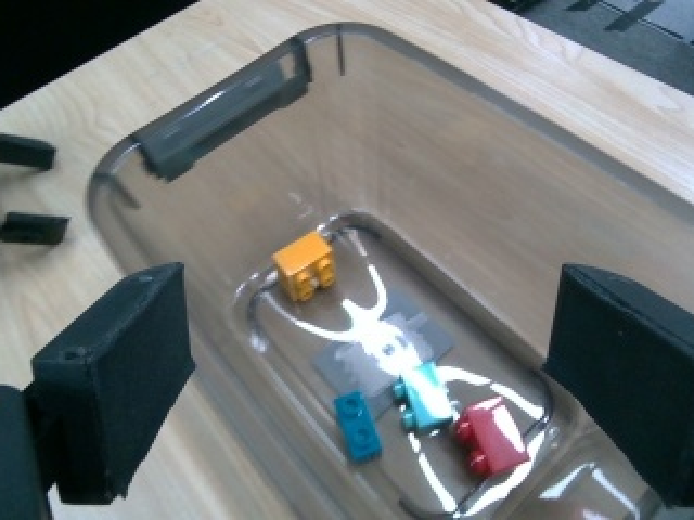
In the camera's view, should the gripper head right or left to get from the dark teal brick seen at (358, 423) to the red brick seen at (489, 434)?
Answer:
right
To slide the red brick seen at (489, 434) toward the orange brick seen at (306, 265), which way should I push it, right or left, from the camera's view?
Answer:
left
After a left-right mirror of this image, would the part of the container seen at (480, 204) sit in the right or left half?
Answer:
left
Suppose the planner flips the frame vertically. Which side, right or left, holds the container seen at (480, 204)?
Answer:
right
